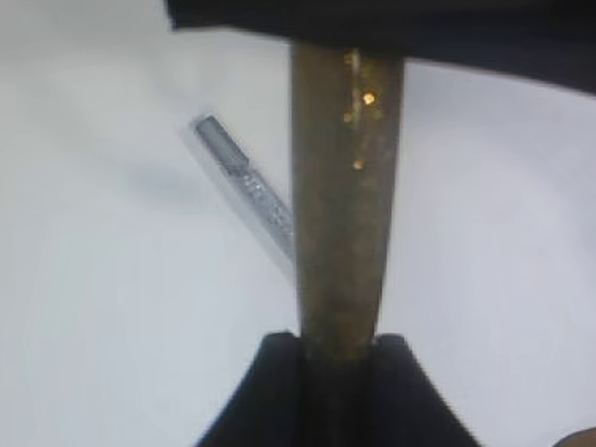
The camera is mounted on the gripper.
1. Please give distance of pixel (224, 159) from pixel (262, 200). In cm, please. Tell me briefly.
The real-world distance between pixel (224, 159) and pixel (262, 200) is approximately 3.0 cm.
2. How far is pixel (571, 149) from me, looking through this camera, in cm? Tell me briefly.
Pixel (571, 149) has a depth from the camera of 48.9 cm.
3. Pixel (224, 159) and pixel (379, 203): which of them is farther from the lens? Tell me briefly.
Seen from the camera, of pixel (224, 159) and pixel (379, 203) the further one is pixel (224, 159).
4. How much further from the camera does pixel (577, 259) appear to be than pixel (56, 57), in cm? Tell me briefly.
The front-to-back separation from pixel (56, 57) back to pixel (577, 259) is 7.5 cm.
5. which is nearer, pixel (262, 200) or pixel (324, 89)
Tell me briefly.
Of pixel (262, 200) and pixel (324, 89), the lower depth value goes to pixel (324, 89).
